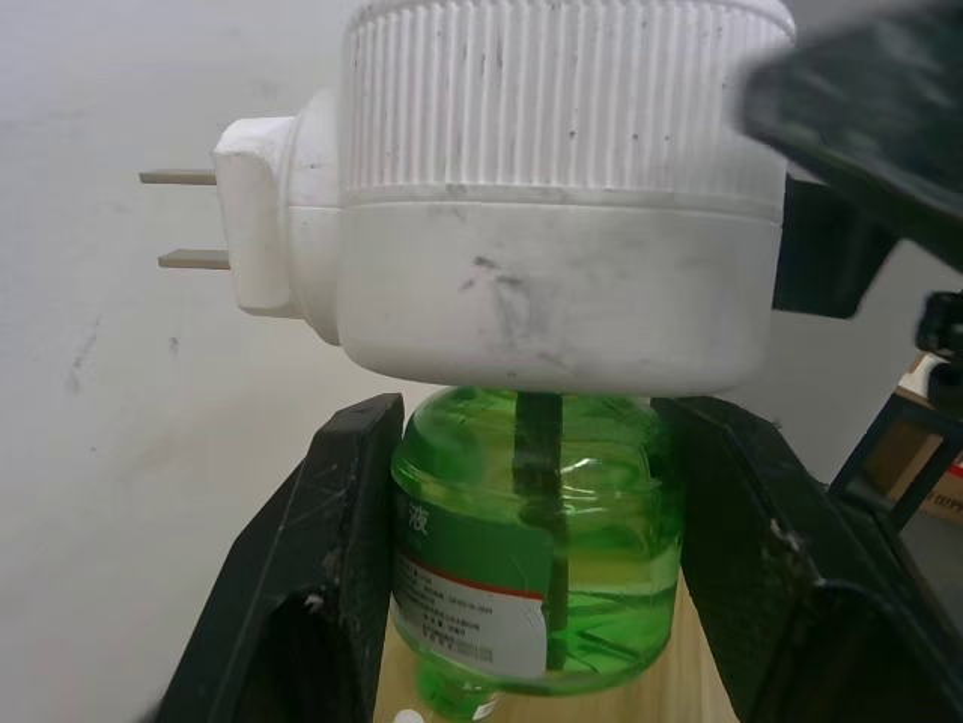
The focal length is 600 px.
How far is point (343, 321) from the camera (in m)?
0.07
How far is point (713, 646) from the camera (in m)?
0.07
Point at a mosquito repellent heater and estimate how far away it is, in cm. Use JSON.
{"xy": [549, 196], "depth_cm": 5.6}
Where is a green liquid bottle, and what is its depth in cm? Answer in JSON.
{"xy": [527, 550], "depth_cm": 6.8}
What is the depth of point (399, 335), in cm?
6.3
